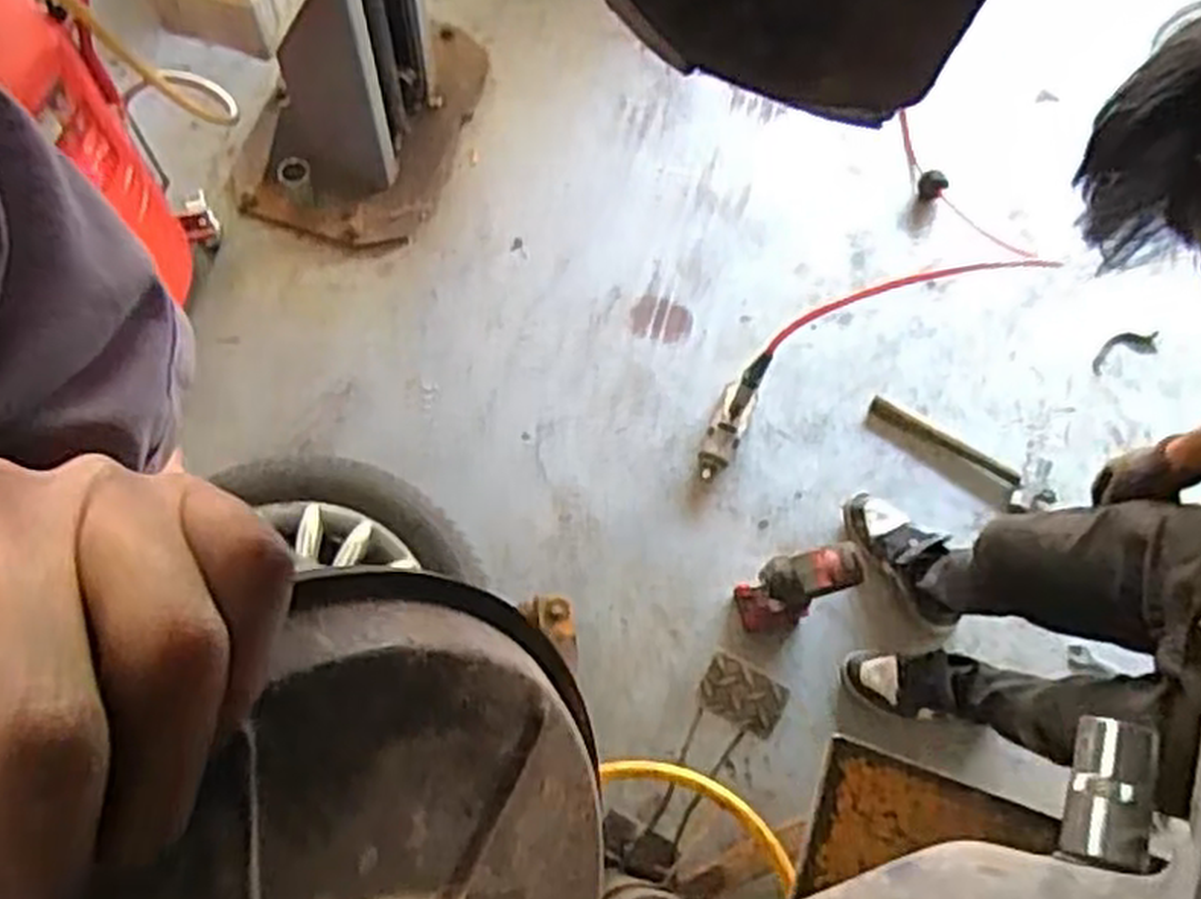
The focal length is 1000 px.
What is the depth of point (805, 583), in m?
1.611
